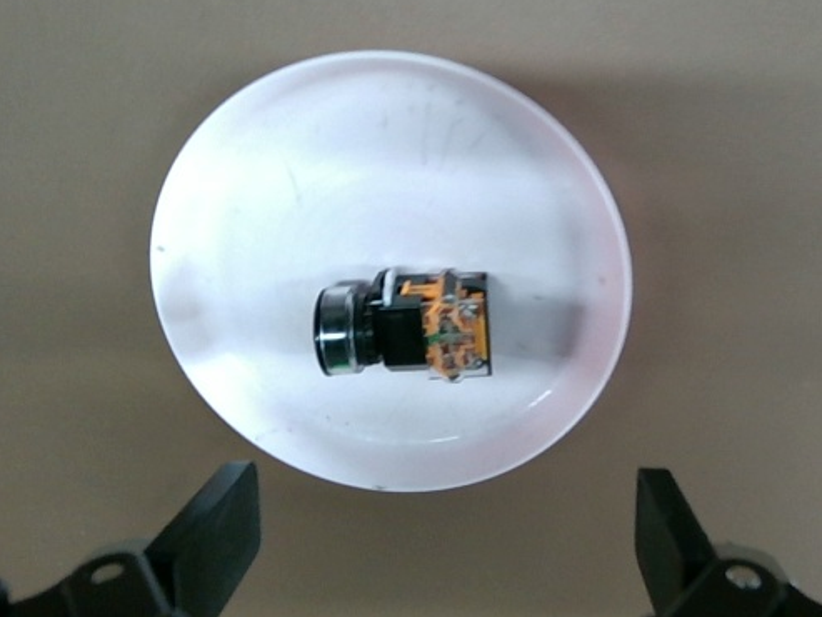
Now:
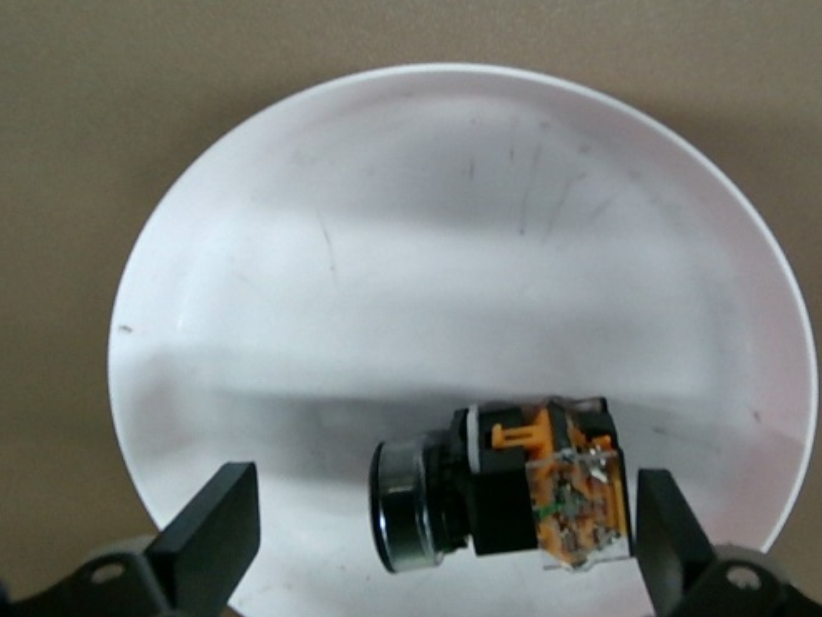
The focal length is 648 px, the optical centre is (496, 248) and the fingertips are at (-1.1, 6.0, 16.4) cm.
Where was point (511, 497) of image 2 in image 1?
[409, 326]
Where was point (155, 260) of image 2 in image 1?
[175, 203]
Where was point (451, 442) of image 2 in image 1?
[373, 290]
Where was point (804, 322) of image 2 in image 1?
[613, 215]
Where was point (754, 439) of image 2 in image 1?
[601, 295]
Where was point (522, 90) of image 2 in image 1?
[411, 66]
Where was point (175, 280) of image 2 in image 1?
[190, 215]
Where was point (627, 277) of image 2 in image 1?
[499, 189]
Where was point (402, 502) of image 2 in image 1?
[336, 328]
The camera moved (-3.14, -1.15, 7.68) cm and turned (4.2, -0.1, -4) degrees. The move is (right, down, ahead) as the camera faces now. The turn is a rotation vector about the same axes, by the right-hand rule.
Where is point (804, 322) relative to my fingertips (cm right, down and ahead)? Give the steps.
Match in image 1: (613, 215)
Lens distortion: small
Corrected for the turn = (613, 215) rotated by (-4.2, 0.1, 4) degrees = (614, 271)
Disparity in x = 614 - 804 = -190 px
Pixels from centre = 614 - 496 = 118 px
Depth = (focal length * move right - pixels from centre * move ahead) / disparity = (648 * (-3.14) - 118 * 7.68) / (-190) = (-2034.72 - 906.24) / (-190) = -2940.96 / (-190) = 15.5 cm
Right of the camera = (x - centre x) * depth / focal length = (804 - 496) * 15.5 / 648 = 7.4 cm
Down from the camera = (y - centre y) * depth / focal length = (322 - 248) * 15.5 / 648 = 1.8 cm
Offset = (right, down, depth) - fingertips = (7.4, 1.8, 15.5) - (-1.1, 6.0, 16.4) = (8.5, -4.2, -0.9) cm
Between the fingers? no
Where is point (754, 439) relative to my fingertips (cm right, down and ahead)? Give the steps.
Match in image 1: (601, 295)
Lens distortion: small
Corrected for the turn = (601, 295) rotated by (-4.2, 0.1, 4) degrees = (598, 350)
Disparity in x = 598 - 754 = -156 px
Pixels from centre = 598 - 496 = 102 px
Depth = (focal length * move right - pixels from centre * move ahead) / disparity = (648 * (-3.14) - 102 * 7.68) / (-156) = (-2034.72 - 783.36) / (-156) = -2818.08 / (-156) = 18.1 cm
Right of the camera = (x - centre x) * depth / focal length = (754 - 496) * 18.1 / 648 = 7.2 cm
Down from the camera = (y - centre y) * depth / focal length = (439 - 248) * 18.1 / 648 = 5.3 cm
Offset = (right, down, depth) - fingertips = (7.2, 5.3, 18.1) - (-1.1, 6.0, 16.4) = (8.3, -0.7, 1.7) cm
Between the fingers? no
